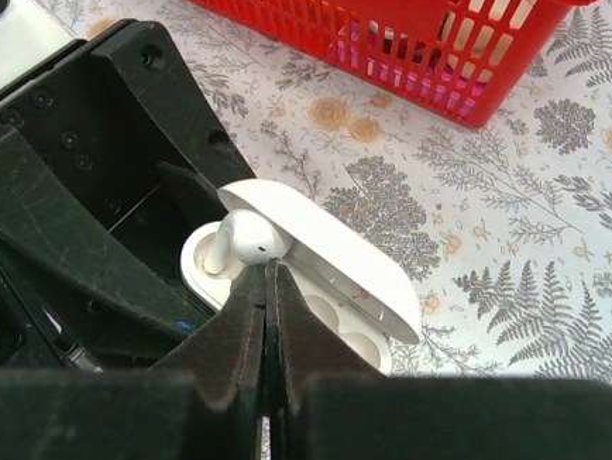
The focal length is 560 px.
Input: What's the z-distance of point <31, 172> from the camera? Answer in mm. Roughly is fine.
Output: Around 139 mm.
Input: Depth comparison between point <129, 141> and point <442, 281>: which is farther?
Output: The farther one is point <442, 281>.
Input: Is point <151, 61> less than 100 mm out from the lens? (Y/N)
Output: N
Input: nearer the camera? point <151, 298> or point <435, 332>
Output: Pretty sure it's point <151, 298>.
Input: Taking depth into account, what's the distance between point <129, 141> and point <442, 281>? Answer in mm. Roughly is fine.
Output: Estimated: 379 mm.
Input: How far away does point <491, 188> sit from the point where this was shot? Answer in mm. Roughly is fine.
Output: It's about 532 mm away.
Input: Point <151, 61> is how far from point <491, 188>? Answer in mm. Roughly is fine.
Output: Looks like 430 mm.
